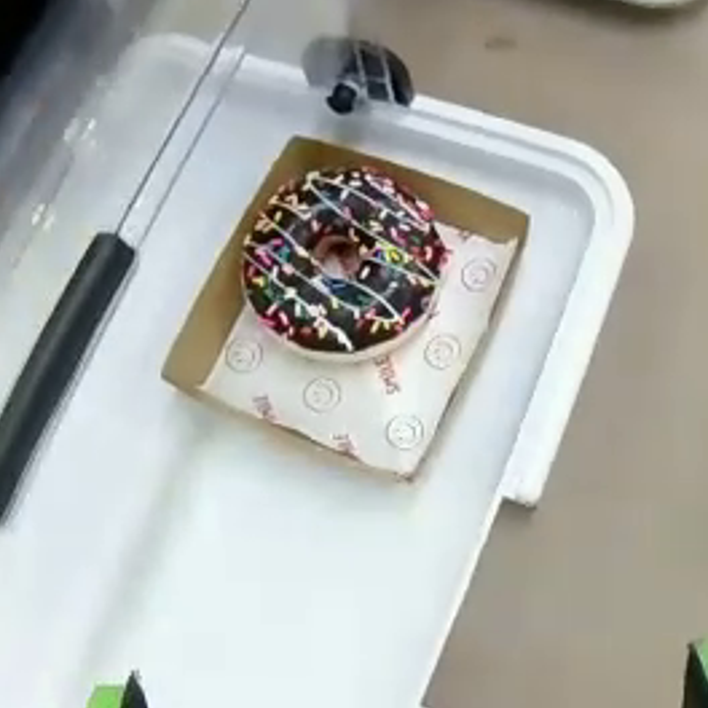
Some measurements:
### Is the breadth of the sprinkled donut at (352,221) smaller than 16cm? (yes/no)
Yes

